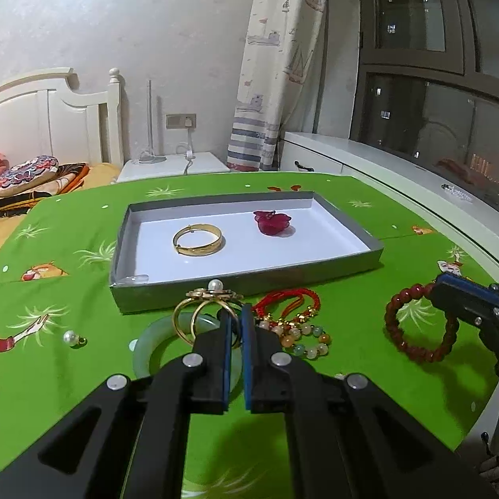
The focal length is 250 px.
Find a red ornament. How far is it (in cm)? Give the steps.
Position in the image: (272, 222)
Endpoints: (257, 223), (289, 222)
Apparent size = √((289 - 257)² + (223 - 222)²) = 32 px
True size ≈ 4.0 cm
Depth = focal length · true size / apparent size = 250 · 4.0 / 32 = 31.2 cm
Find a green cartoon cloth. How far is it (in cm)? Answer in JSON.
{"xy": [38, 305], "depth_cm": 18.6}
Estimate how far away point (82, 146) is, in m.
1.084
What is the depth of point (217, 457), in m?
0.109
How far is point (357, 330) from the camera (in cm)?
19.6
